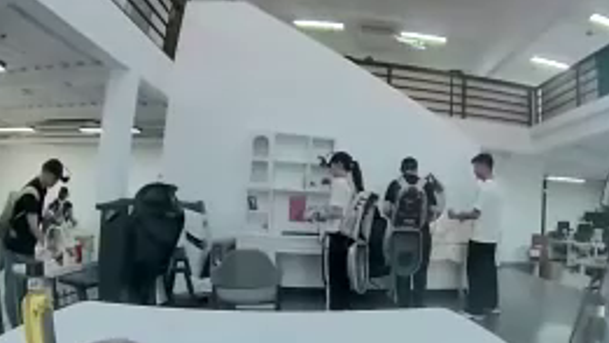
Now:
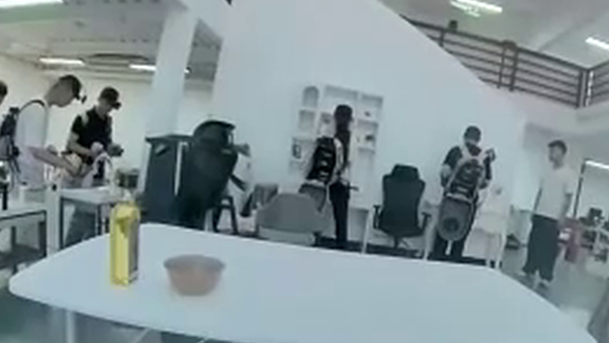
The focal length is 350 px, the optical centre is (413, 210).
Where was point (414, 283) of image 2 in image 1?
[359, 335]
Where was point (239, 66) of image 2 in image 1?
[187, 122]
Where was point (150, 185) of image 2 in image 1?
[102, 254]
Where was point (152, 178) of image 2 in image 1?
[104, 246]
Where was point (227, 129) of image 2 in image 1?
[169, 190]
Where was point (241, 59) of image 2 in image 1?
[189, 115]
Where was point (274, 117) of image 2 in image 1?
[227, 170]
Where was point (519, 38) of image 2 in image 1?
[465, 66]
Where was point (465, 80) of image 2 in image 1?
[415, 113]
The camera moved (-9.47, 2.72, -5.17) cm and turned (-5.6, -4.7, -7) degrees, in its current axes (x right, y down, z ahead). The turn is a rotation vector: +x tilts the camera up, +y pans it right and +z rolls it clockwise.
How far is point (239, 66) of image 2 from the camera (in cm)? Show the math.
In image 1: (187, 122)
Lens distortion: too large to triangulate
Depth ≈ 346.8 cm
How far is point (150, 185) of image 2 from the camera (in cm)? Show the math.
In image 1: (102, 254)
Lens distortion: too large to triangulate
Depth ≈ 238.4 cm
